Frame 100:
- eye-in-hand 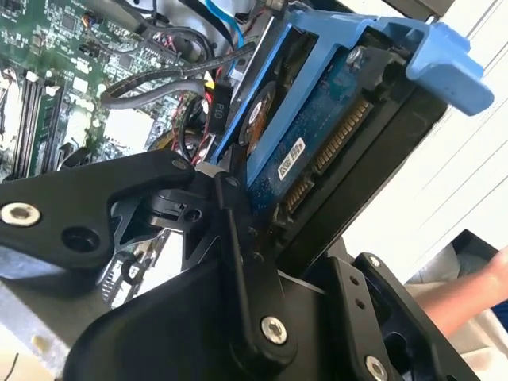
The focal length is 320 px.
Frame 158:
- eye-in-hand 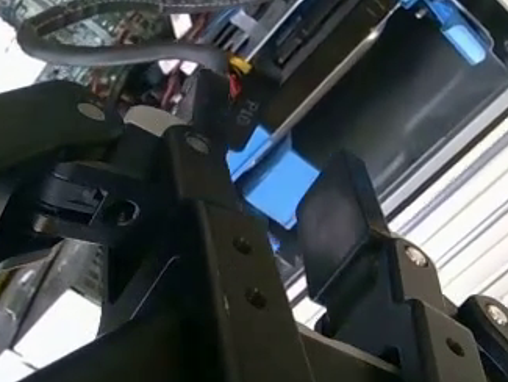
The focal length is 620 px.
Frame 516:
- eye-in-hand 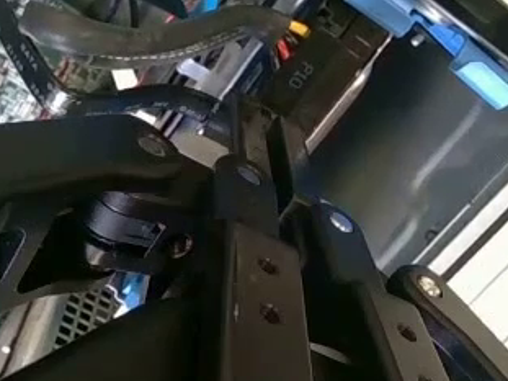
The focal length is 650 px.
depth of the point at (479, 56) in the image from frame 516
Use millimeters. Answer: about 158 millimetres
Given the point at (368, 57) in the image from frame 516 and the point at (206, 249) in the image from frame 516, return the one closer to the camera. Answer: the point at (206, 249) in the image from frame 516
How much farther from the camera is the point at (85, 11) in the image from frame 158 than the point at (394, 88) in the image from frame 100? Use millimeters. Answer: 101 millimetres
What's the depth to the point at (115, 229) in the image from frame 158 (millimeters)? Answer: about 108 millimetres
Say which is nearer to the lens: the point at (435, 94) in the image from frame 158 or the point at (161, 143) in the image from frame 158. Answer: the point at (161, 143) in the image from frame 158
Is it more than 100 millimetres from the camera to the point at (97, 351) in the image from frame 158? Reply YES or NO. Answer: NO
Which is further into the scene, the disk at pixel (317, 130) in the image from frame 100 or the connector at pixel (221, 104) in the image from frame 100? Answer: the connector
